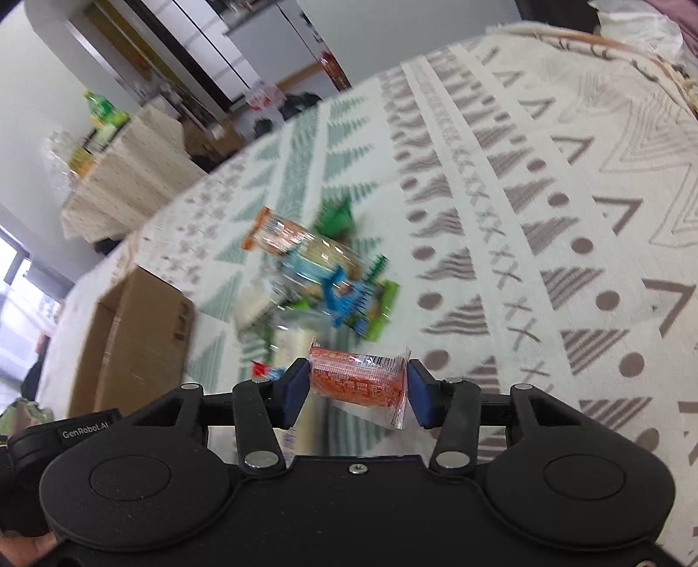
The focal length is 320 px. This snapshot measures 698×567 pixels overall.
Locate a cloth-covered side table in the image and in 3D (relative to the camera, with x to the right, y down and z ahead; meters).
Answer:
(127,175), at (-0.704, -0.340, 0.767)

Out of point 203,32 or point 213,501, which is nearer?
point 213,501

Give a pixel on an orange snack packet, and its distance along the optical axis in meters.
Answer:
(356, 380), 0.129 meters

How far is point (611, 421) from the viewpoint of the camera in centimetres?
12.3

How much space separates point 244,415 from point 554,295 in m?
0.19

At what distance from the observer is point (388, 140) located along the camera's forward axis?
362 millimetres

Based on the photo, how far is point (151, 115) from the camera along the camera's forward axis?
2.635 ft

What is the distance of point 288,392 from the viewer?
3.92 inches

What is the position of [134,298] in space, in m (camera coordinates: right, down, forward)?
(-0.238, 0.012, 0.288)

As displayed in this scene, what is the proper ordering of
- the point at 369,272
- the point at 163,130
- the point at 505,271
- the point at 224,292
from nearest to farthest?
the point at 505,271, the point at 369,272, the point at 224,292, the point at 163,130

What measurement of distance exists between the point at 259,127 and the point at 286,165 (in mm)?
1679

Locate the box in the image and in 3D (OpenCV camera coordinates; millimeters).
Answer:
(131, 345), at (-228, 59, 266)

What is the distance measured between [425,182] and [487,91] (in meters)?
0.16

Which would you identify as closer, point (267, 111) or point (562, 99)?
point (562, 99)

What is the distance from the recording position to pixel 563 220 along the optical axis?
0.20 metres

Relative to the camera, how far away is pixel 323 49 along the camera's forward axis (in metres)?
2.03

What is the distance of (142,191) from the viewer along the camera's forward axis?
0.83 metres

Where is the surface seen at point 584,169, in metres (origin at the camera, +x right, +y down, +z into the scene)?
(0.185, -0.095, 0.206)

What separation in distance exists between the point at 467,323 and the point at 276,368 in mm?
131

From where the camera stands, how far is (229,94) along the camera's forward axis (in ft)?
8.93
